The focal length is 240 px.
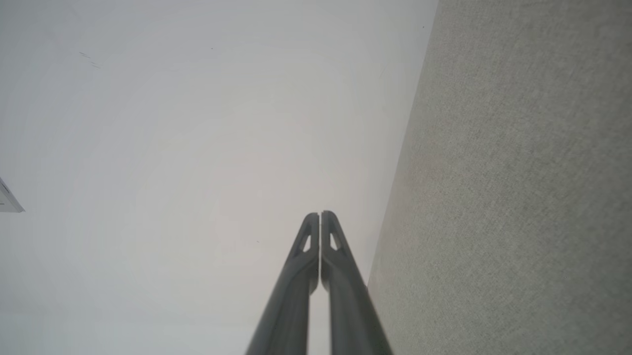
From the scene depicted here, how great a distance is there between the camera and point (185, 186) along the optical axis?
612 millimetres

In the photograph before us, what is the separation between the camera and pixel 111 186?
1.959 ft

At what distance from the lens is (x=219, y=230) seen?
0.667m

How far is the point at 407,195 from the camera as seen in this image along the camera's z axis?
36.7 cm

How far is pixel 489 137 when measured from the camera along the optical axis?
0.621 ft

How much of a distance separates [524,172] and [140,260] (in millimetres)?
899

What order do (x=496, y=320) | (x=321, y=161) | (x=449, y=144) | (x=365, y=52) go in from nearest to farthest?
(x=496, y=320)
(x=449, y=144)
(x=365, y=52)
(x=321, y=161)

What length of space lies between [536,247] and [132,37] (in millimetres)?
651

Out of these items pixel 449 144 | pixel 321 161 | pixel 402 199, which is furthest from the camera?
pixel 321 161

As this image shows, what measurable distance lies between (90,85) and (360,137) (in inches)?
23.11

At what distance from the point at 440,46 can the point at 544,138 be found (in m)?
0.197

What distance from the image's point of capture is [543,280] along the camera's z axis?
0.467 ft

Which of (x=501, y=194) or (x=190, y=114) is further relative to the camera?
(x=190, y=114)

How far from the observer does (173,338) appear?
88.9 cm

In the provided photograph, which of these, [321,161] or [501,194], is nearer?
[501,194]

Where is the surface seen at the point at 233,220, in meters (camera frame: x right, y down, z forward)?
(-0.215, 0.119, 0.653)

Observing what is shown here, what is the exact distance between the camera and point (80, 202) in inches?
24.10

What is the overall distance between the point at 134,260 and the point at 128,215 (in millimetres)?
170

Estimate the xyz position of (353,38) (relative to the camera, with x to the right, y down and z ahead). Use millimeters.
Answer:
(80, -280, 492)

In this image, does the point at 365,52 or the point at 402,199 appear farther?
the point at 365,52

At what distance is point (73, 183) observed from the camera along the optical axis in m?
0.585

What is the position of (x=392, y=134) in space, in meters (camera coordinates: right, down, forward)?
(0.191, -0.102, 0.589)

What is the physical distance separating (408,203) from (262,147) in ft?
1.150
